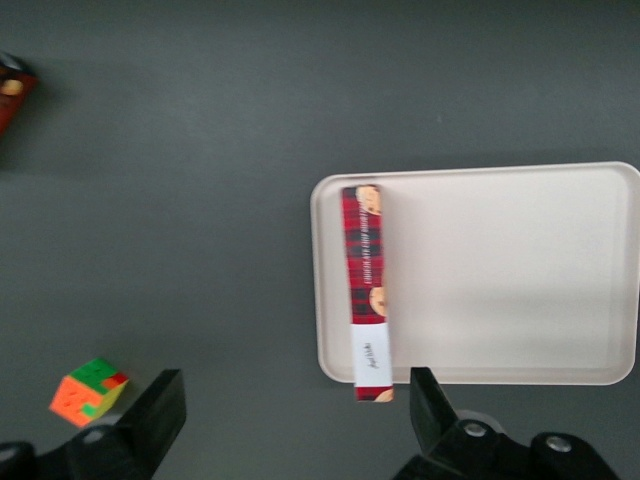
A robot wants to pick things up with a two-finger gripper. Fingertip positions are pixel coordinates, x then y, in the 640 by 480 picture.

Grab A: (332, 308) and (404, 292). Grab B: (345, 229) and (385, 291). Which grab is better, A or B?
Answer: A

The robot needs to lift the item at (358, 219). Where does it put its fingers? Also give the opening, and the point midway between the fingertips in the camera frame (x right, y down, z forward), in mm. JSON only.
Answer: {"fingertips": [[340, 293], [394, 290]], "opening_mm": 58, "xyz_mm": [49, 52, 426]}

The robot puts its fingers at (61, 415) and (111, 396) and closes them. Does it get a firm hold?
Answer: No

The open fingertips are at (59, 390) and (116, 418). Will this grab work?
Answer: Yes

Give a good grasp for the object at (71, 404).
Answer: [[88, 358], [109, 415]]

